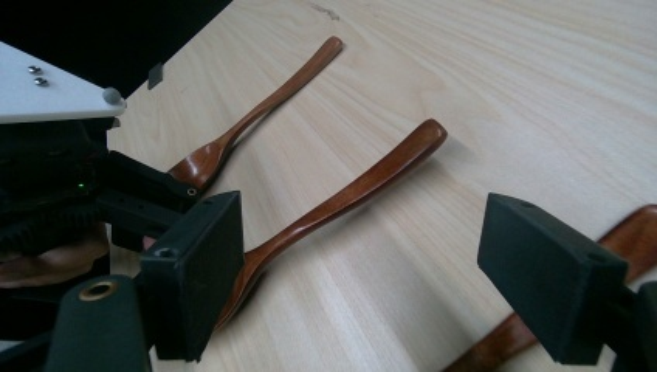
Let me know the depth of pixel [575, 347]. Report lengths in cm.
6.6
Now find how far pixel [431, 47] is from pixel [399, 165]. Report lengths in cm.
9.4
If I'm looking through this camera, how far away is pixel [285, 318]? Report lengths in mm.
163
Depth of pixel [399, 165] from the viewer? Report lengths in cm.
16.0
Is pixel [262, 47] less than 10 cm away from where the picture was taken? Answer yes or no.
no
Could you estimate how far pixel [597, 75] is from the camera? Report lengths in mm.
148
